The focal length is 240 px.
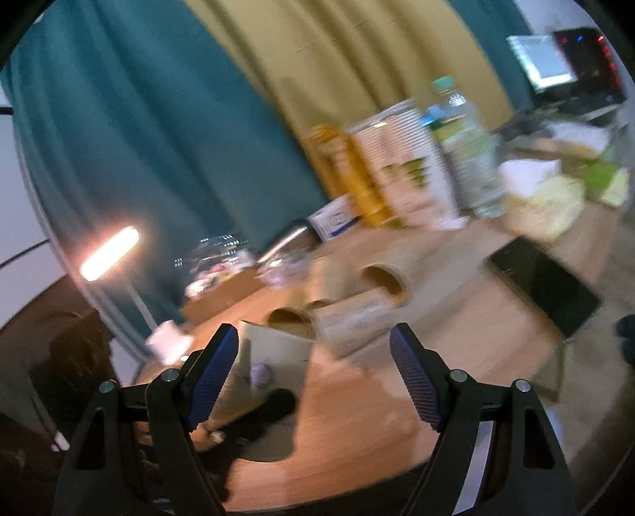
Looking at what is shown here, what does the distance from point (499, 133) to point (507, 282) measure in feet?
1.02

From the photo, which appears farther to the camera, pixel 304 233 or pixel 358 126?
pixel 304 233

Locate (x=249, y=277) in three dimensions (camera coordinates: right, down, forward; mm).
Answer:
(-163, 42, 597)

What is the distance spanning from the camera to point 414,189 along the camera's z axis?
38.1 cm

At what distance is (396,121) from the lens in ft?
1.07

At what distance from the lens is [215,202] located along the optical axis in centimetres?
64.0

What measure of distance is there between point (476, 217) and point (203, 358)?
43.3 cm

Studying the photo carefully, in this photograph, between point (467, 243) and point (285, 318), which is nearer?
point (467, 243)

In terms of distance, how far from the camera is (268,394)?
0.12 metres

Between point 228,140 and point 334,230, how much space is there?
14.07 inches

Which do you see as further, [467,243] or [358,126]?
[358,126]

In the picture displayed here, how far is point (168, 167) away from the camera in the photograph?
21.78 inches

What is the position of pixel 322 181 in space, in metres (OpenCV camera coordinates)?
(0.019, -0.208, 0.621)

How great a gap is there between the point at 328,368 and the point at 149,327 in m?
0.66

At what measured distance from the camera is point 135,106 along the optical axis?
0.43 metres

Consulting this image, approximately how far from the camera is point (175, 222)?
599 millimetres

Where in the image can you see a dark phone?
(544, 290)

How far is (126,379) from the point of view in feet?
1.54
